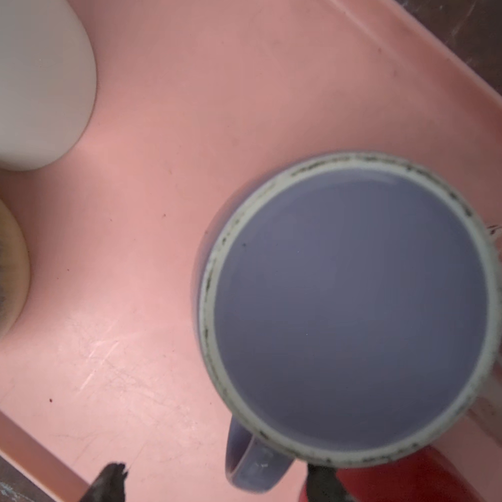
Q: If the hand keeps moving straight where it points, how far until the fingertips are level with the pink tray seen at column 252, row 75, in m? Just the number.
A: 0.12
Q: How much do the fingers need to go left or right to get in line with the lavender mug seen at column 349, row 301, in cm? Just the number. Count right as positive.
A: 3
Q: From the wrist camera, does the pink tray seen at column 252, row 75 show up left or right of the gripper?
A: right
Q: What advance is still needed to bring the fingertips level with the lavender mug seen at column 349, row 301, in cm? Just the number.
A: 1
